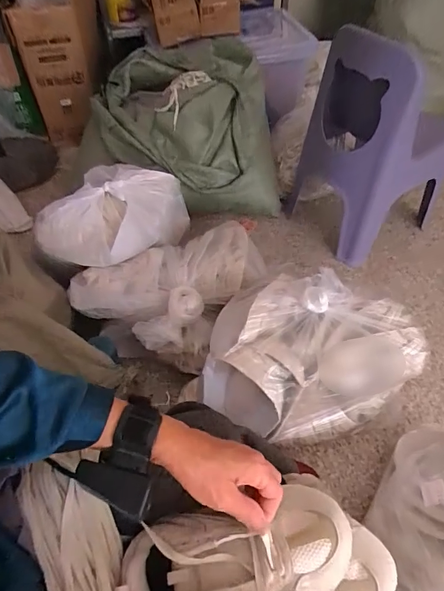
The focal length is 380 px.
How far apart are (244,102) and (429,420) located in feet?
3.293

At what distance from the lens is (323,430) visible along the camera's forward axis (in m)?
0.766

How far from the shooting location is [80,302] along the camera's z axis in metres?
0.828

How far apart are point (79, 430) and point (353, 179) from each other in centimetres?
120.2

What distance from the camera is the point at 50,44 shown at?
1.436 meters

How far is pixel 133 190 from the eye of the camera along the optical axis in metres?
0.915

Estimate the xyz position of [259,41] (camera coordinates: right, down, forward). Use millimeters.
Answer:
(131, -888, 1382)

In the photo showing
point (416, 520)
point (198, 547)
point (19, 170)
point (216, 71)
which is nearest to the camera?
point (198, 547)

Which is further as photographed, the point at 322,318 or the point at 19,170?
the point at 19,170

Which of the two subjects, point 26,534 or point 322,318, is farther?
point 322,318

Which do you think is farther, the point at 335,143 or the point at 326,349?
the point at 335,143

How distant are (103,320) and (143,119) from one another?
66.8 cm

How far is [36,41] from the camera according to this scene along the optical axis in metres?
1.467

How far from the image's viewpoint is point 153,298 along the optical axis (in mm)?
870

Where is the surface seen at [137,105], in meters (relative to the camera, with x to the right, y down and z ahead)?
(-0.264, -0.590, 1.219)

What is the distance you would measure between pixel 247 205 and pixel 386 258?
1.618 ft

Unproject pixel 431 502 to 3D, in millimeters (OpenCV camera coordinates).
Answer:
(363, 360, 643)

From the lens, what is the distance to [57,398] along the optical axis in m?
0.320

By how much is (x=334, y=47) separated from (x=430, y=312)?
75.3 cm

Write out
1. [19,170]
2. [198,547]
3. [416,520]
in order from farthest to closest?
[19,170], [416,520], [198,547]

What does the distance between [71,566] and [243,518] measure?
0.163 m

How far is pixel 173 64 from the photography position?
4.057 ft

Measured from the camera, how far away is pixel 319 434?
2.526ft
